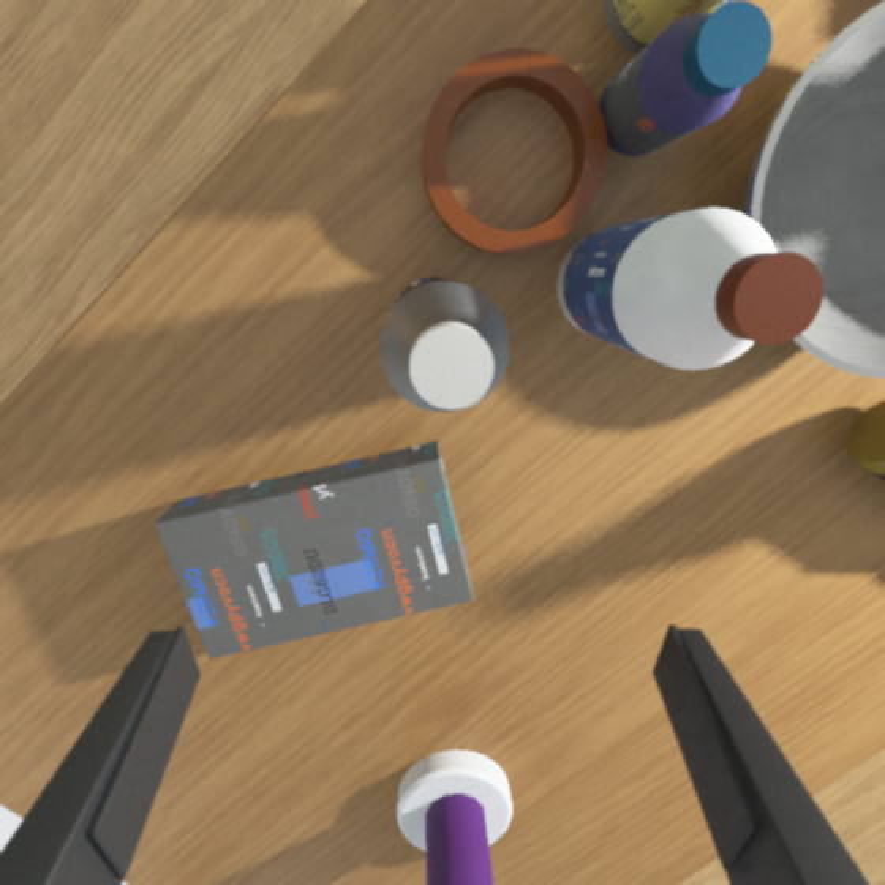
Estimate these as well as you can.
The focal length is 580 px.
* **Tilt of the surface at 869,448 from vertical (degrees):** 0°
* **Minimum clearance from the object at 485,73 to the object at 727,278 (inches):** 0.4 in
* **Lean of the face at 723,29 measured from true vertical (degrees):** 90°
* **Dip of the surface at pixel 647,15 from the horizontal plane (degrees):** 90°
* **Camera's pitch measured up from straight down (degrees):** 17°
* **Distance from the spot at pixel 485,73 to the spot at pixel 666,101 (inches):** 3.8 in
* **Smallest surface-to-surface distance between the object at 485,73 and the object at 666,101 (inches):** 0.2 in
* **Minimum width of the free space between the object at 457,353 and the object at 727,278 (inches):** 1.9 in
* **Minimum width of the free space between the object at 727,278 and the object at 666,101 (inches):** 1.5 in
